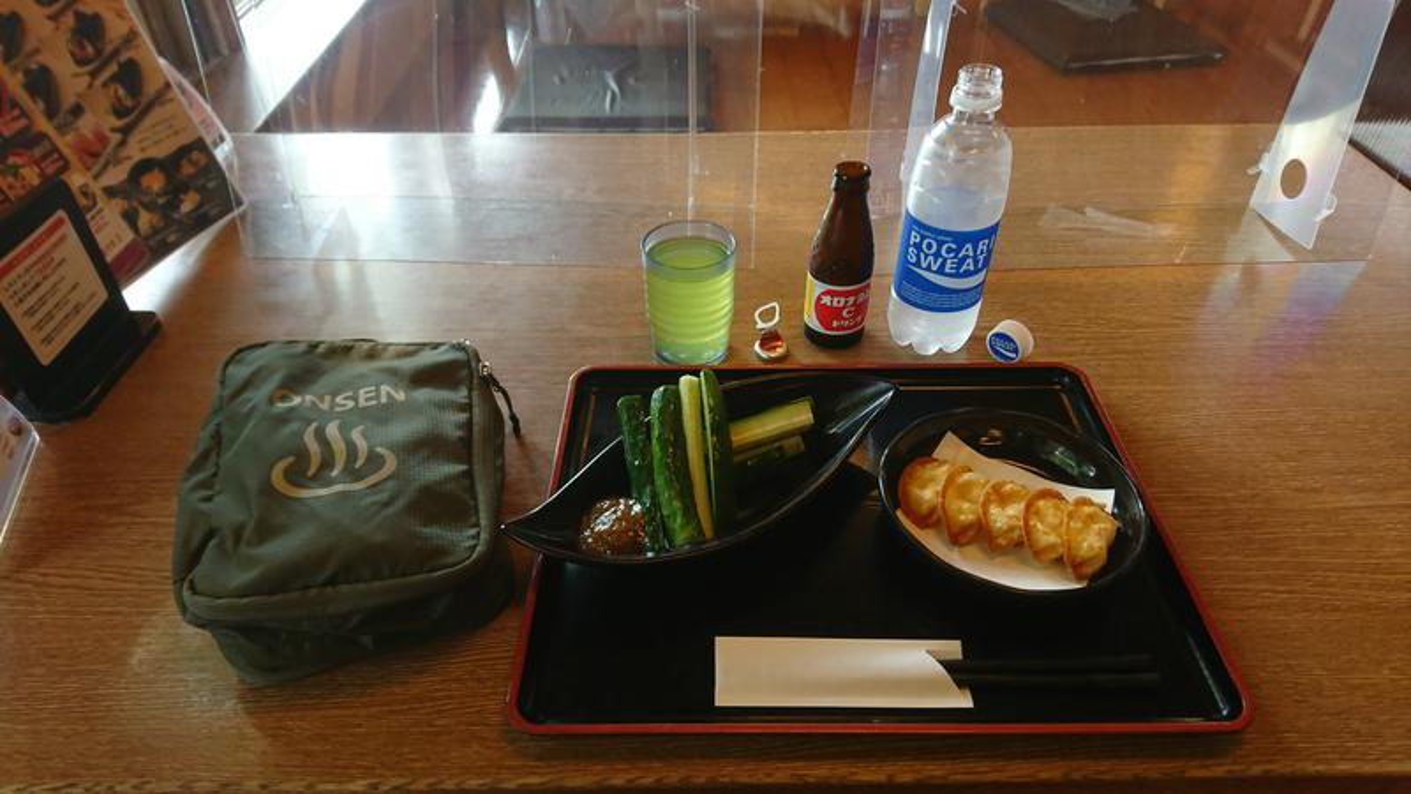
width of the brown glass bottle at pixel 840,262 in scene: 4.4 cm.
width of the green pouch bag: 19.2 cm.
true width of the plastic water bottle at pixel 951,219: 6.4 cm.
